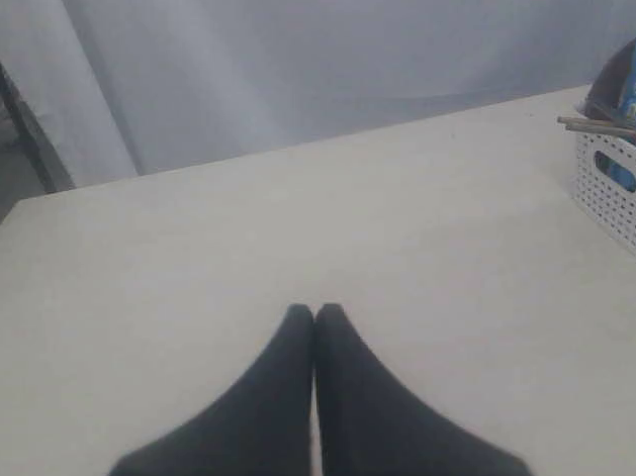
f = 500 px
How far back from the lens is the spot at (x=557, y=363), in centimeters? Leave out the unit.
32.4
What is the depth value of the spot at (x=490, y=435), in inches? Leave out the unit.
11.5
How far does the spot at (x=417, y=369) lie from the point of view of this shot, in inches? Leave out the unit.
13.3
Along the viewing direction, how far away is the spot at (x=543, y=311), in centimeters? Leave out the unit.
36.1
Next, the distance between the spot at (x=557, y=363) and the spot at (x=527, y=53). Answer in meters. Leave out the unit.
0.630
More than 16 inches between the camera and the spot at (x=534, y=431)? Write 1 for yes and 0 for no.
0
